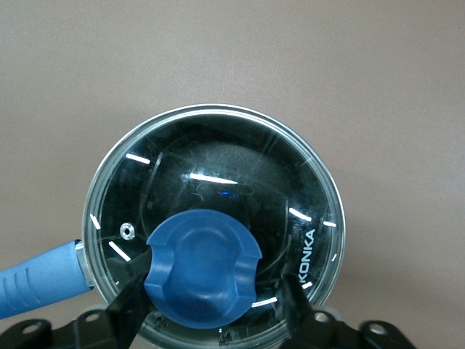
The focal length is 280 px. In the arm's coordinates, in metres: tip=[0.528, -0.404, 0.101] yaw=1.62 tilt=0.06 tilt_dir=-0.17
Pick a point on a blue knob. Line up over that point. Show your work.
Blue knob: at (205, 254)
Where the gripper would land: (217, 284)
Gap right in the picture ≈ -0.003 m
Gap up in the picture ≈ 0.028 m
Picture right, in the arm's axes = (cos(yaw), sin(yaw)) = (cos(1.62), sin(1.62)) = (-0.049, 0.999)
Picture up, in the arm's axes = (-sin(yaw), cos(yaw)) = (-0.999, -0.049)
Move = gap right × picture right + gap up × picture up = -0.003 × (-0.049, 0.999) + 0.028 × (-0.999, -0.049) = (-0.028, -0.004) m
Target = tip + move = (0.528, -0.404) + (-0.028, -0.004) = (0.500, -0.408) m
Length of the move = √((-0.028)² + (-0.004)²) = 0.028 m
Lined up before the move (within 0.02 m)? 0.028 ≥ 0.02, so no
